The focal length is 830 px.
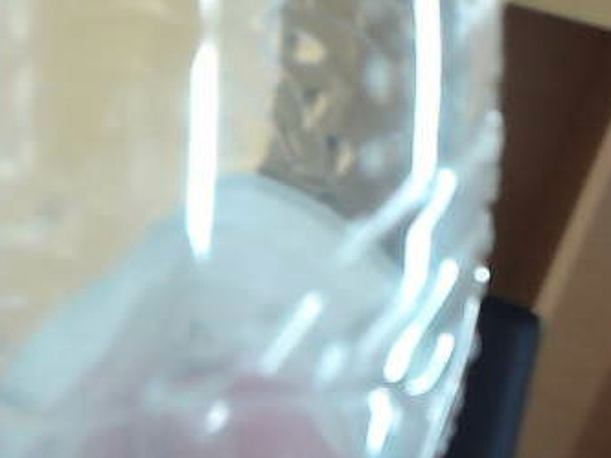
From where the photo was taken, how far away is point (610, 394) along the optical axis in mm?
1922

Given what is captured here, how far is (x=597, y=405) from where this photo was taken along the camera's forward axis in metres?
1.937

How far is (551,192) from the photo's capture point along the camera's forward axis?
1602 millimetres

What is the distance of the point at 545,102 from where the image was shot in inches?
62.91

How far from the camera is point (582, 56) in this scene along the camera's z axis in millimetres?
1562
